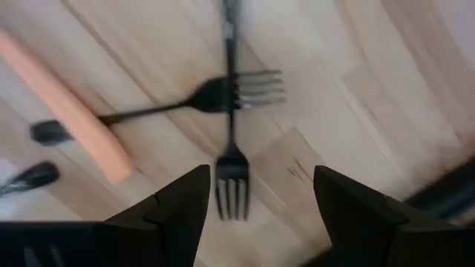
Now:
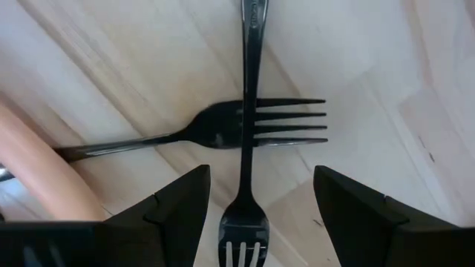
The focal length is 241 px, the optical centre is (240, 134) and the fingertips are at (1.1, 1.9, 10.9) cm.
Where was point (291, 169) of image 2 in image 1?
[264, 125]
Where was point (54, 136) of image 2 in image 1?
[96, 107]
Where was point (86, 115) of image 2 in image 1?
[117, 91]
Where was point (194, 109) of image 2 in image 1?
[193, 83]
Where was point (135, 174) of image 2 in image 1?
[152, 135]
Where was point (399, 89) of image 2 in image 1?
[342, 65]
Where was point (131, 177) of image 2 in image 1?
[150, 137]
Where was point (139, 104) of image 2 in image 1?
[153, 80]
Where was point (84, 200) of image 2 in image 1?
[121, 161]
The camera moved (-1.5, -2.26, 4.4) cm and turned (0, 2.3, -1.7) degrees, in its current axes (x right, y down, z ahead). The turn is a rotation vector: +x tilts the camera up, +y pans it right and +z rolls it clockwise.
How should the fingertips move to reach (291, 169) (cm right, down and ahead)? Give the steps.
Same point in image 1: (264, 125)
Lens distortion: small
With the camera's turn undone = (264, 125) rotated by (0, -2.3, 1.7) degrees = (255, 126)
Shift in y = 126 - 169 = -43 px
Pixels from centre = 126 - 134 = -8 px
Depth = (focal length * move down - pixels from centre * move ahead) / shift = (241 * (-2.26) - (-8) * 4.4) / (-43) = (-544.66 - (-35.2)) / (-43) = -509.46 / (-43) = 11.8 cm
Right of the camera = (x - centre x) * depth / focal length = (291 - 240) * 11.8 / 241 = 2.5 cm
Down from the camera = (y - centre y) * depth / focal length = (169 - 134) * 11.8 / 241 = 1.7 cm
Offset = (right, down, depth) - fingertips = (2.5, 1.7, 11.8) - (1.1, 1.9, 10.9) = (1.4, -0.2, 0.9) cm
Between the fingers? maybe
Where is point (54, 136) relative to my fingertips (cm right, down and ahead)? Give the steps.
Same point in image 1: (96, 107)
Lens distortion: small
With the camera's turn undone = (96, 107) rotated by (0, -2.3, 1.7) degrees = (83, 102)
Shift in y = 102 - 136 = -34 px
Pixels from centre = 102 - 134 = -32 px
Depth = (focal length * move down - pixels from centre * move ahead) / shift = (241 * (-2.26) - (-32) * 4.4) / (-34) = (-544.66 - (-140.8)) / (-34) = -403.86 / (-34) = 11.9 cm
Right of the camera = (x - centre x) * depth / focal length = (54 - 240) * 11.9 / 241 = -9.2 cm
Down from the camera = (y - centre y) * depth / focal length = (136 - 134) * 11.9 / 241 = 0.1 cm
Offset = (right, down, depth) - fingertips = (-9.2, 0.1, 11.9) - (1.1, 1.9, 10.9) = (-10.3, -1.8, 1.0) cm
Between the fingers? no
